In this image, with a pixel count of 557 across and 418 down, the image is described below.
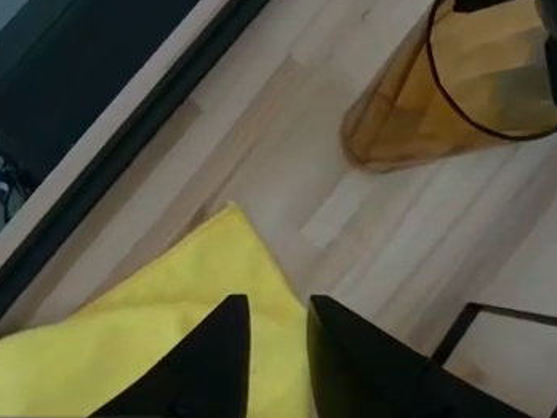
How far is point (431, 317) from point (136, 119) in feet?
0.889

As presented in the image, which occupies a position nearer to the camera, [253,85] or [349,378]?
[349,378]

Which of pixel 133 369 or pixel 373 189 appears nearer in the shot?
pixel 133 369

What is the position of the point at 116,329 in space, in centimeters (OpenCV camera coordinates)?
(-11.5, 8.5, 35.6)

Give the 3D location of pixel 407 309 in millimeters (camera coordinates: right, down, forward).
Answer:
(99, 78, 407)

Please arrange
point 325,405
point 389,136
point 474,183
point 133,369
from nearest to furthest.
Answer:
point 325,405 < point 389,136 < point 133,369 < point 474,183

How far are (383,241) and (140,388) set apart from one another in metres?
0.359

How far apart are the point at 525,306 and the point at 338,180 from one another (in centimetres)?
17.9

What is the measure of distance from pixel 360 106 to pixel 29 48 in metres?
0.575

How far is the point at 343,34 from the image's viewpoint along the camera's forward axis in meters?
0.421

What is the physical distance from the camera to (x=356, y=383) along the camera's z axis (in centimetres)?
7.7

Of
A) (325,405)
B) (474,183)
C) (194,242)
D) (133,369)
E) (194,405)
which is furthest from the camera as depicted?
(474,183)

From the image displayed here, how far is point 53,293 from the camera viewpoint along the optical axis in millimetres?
374

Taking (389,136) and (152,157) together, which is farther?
(152,157)

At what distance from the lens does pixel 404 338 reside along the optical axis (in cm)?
40.4

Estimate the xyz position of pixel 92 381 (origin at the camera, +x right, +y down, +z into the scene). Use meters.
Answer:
(-0.131, 0.121, 0.349)

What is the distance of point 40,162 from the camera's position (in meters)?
0.726

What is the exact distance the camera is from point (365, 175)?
1.353 feet

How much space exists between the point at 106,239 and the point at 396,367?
0.343 metres

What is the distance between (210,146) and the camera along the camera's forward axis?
0.399 m

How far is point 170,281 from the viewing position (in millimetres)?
380

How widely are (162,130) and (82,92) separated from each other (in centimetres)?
41.3

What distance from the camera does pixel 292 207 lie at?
15.87 inches
